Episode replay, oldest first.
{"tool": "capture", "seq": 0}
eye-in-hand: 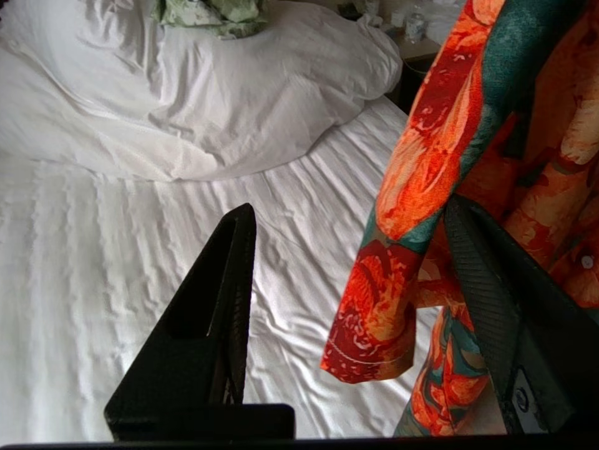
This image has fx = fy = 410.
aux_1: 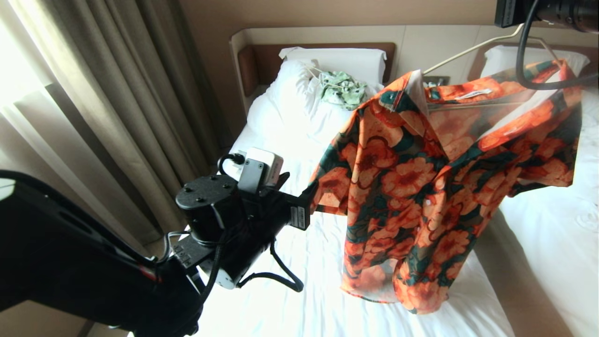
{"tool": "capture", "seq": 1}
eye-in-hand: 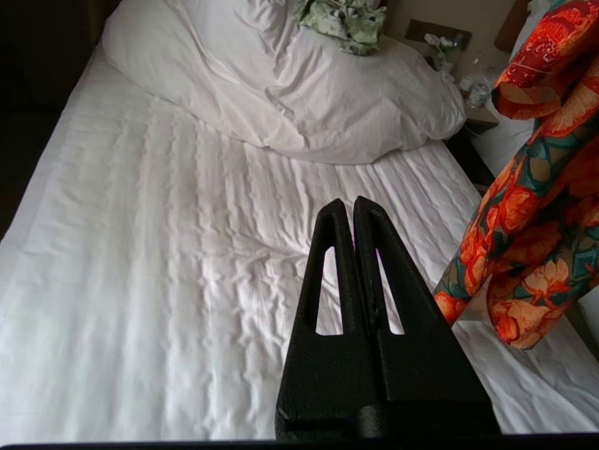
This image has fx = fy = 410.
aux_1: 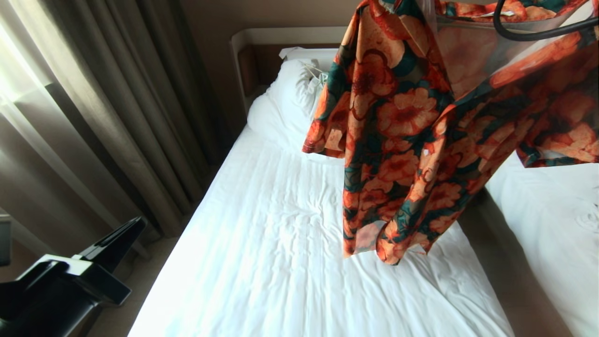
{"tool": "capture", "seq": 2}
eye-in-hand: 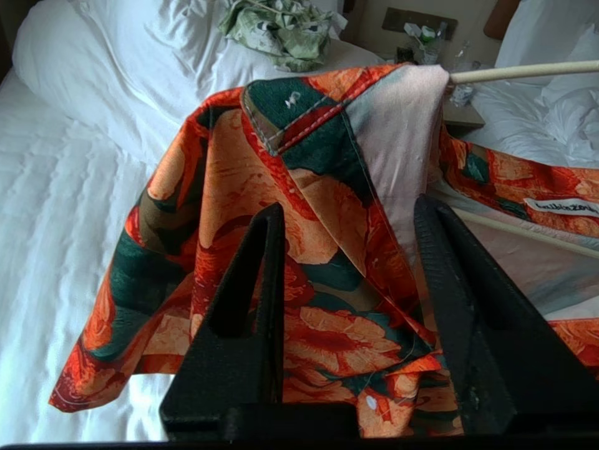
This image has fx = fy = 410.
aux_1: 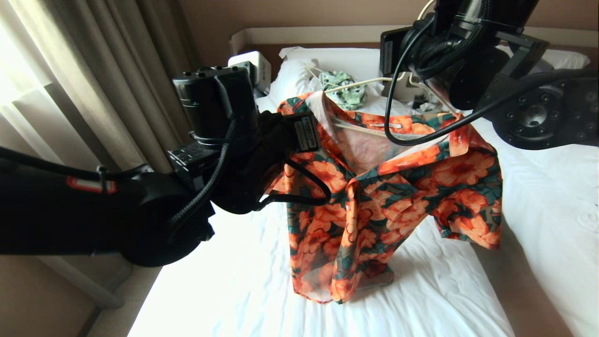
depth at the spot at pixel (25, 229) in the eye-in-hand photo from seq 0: 847 millimeters
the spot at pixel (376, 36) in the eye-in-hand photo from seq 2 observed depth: 1752 millimeters
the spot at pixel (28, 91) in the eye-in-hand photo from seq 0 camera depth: 937 millimeters
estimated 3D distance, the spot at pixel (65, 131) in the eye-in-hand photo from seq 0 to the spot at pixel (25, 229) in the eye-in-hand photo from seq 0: 243 millimeters
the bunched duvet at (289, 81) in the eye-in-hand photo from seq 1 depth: 1046 millimeters
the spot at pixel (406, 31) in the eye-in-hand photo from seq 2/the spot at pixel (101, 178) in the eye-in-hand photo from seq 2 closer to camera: the spot at pixel (101, 178) in the eye-in-hand photo from seq 2
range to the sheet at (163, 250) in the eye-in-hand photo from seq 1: 791 millimeters
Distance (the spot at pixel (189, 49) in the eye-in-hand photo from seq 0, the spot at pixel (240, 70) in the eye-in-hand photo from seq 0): 112 millimeters
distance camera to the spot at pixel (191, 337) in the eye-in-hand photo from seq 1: 668 millimeters
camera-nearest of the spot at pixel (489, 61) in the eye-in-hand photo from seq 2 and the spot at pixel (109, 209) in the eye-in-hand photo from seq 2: the spot at pixel (109, 209) in the eye-in-hand photo from seq 2
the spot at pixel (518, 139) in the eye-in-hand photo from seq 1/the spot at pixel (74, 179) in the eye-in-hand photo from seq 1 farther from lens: the spot at pixel (518, 139) in the eye-in-hand photo from seq 1
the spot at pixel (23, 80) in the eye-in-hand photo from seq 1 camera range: 1858 millimeters
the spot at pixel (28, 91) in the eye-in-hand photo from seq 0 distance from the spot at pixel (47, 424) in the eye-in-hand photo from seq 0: 747 millimeters
